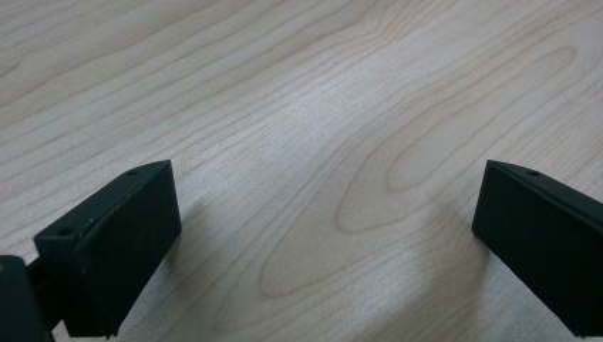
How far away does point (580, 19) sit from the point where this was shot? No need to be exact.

15 cm from the camera.

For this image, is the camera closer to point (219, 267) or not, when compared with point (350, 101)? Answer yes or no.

Yes.

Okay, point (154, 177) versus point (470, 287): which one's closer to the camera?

point (154, 177)

